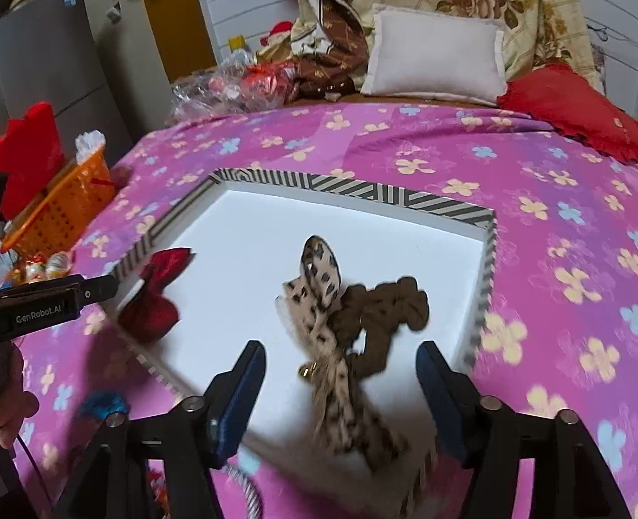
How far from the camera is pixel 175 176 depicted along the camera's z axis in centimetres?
47.5

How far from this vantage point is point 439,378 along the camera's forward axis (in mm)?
82

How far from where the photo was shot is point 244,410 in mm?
81

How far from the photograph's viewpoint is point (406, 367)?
167mm

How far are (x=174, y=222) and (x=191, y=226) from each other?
0.96 inches

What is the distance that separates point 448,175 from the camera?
30.8 cm

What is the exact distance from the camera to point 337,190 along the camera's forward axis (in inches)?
10.88

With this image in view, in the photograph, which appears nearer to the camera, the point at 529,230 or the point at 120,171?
the point at 529,230

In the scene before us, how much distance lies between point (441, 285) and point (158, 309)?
244 millimetres

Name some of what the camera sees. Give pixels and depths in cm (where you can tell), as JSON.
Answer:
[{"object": "leopard-print bow", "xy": [325, 315], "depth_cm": 16.9}, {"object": "striped ring", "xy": [250, 500]}, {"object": "brown scrunchie", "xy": [380, 315], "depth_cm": 17.0}]

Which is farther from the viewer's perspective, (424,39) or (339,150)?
(424,39)

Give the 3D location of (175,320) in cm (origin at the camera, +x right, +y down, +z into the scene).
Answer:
(-12.9, 5.3, 22.9)

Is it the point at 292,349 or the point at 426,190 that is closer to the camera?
the point at 292,349

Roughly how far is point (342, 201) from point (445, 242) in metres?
0.109

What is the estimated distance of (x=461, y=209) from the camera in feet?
0.706

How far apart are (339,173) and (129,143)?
1370mm

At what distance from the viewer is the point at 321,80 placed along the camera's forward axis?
68.9cm

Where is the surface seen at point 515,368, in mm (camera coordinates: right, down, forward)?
(129, 71, 147)
